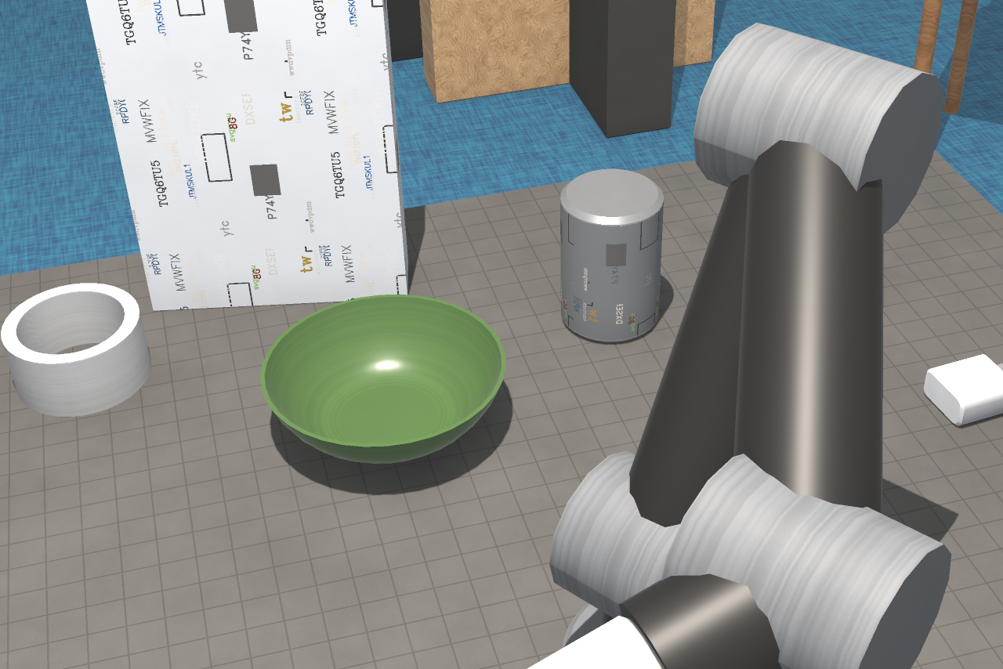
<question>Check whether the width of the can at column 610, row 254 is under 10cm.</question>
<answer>Yes</answer>
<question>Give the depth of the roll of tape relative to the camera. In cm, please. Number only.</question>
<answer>100.1</answer>
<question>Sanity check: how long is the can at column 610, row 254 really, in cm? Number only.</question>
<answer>12.6</answer>
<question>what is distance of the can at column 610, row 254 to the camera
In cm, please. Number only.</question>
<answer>102.1</answer>
